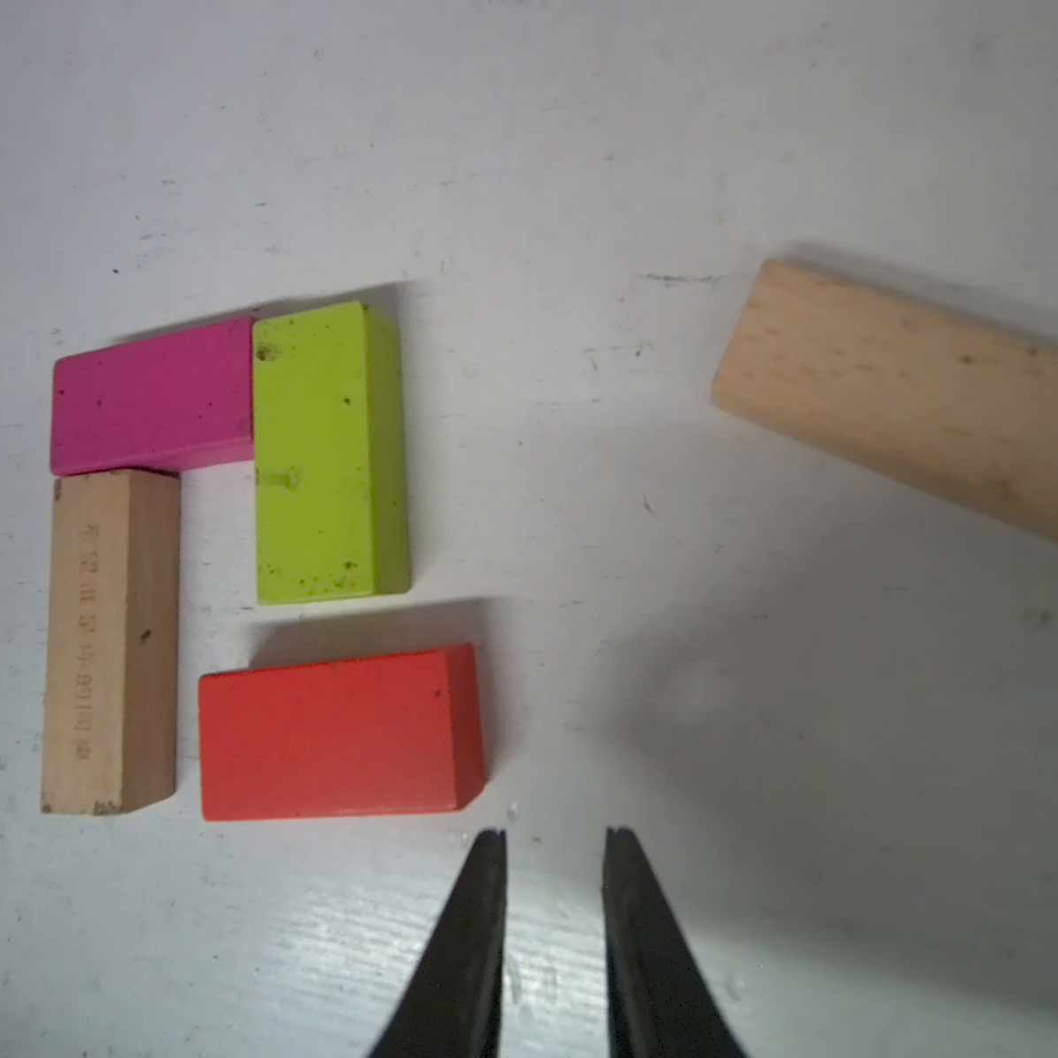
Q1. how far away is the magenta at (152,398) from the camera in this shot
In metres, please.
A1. about 0.142 metres

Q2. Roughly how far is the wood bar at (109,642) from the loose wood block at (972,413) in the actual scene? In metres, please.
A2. about 0.184 metres

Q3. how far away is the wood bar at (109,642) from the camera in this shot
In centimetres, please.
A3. about 13.9 centimetres

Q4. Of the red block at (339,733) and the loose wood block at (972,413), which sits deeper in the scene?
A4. the red block

